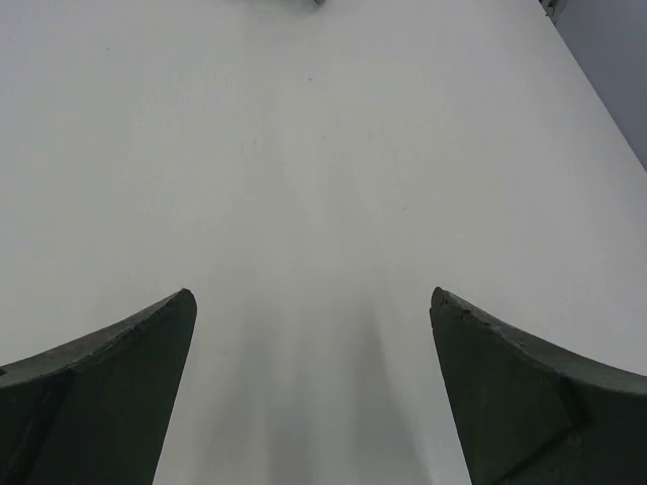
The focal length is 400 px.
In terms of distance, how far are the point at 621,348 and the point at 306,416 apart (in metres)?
0.174

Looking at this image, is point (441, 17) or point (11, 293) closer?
point (11, 293)

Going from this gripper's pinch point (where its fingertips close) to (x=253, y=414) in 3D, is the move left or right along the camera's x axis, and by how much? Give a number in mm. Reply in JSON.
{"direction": "left", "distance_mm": 30}

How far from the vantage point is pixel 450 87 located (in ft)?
1.064

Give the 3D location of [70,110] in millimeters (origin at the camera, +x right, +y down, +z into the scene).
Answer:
(-192, -103, 297)

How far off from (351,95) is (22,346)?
0.893 ft

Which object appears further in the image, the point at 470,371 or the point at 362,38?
the point at 362,38

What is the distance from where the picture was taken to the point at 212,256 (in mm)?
236

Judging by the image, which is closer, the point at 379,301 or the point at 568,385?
the point at 568,385

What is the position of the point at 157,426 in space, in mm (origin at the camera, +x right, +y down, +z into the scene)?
(-48, 52, 114)

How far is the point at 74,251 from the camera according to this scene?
0.234 metres

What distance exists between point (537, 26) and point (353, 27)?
178mm

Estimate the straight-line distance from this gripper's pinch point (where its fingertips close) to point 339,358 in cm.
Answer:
7.0

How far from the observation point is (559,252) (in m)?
0.245

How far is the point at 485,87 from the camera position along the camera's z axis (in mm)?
326

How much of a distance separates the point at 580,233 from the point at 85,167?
0.332 metres

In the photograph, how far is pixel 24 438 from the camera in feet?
0.204

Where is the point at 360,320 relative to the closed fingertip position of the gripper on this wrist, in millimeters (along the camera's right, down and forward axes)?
(24, 21, 68)

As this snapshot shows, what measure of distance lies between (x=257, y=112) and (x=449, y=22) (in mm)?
216

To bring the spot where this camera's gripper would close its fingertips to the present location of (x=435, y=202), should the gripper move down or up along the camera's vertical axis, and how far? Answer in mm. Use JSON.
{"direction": "up", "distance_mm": 49}

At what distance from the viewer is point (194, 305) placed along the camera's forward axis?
15.0cm

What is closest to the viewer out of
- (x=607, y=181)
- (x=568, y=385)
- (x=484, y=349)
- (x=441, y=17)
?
(x=568, y=385)

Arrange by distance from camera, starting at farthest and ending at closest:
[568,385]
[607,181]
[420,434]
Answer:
[607,181], [420,434], [568,385]

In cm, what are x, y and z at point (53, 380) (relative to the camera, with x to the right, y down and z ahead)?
(-4.8, 2.4, 7.0)

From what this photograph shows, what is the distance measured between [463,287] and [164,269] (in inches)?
6.87

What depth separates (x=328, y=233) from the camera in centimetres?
24.7

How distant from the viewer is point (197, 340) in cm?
20.9
